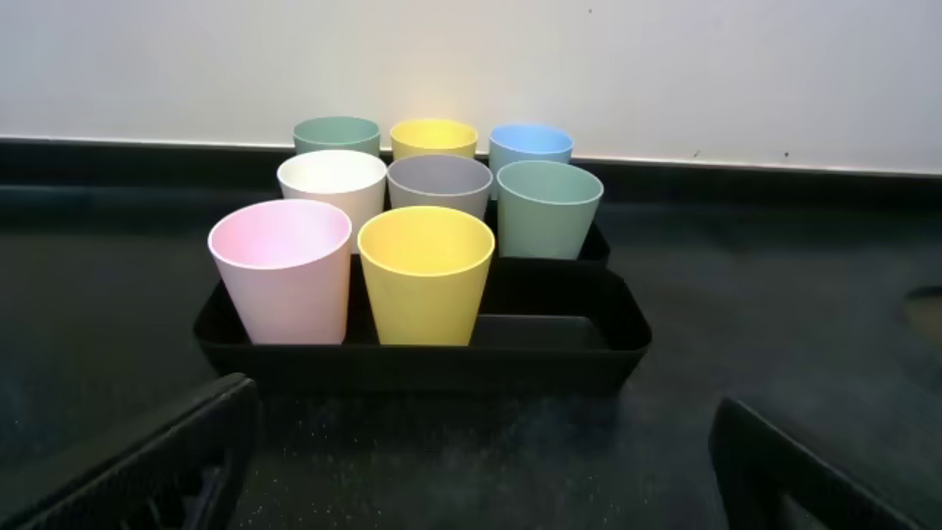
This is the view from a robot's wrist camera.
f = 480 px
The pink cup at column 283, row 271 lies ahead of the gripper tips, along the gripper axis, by 136 mm.
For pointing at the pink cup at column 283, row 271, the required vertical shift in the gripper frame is down.
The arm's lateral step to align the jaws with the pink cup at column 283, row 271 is 98 mm to the left.
